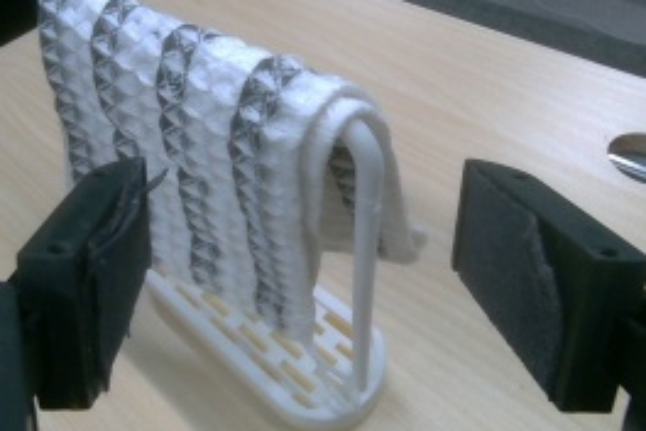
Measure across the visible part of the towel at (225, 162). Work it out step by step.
Physical size ≈ 16.9 cm
Endpoints: (48, 73), (413, 256)
Size in the image = √((413 - 48)² + (256 - 73)²) = 408 px
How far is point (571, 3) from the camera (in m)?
1.510
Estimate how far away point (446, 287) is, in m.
0.310
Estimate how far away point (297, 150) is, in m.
0.144
